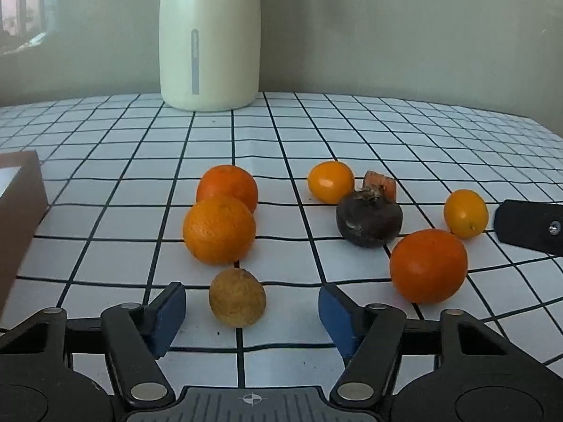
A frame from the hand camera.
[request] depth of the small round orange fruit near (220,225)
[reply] about 18 centimetres
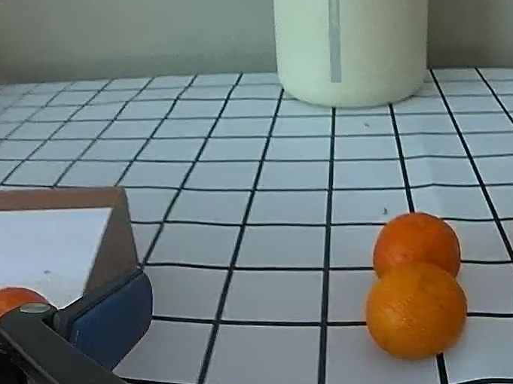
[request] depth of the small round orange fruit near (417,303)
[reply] about 20 centimetres
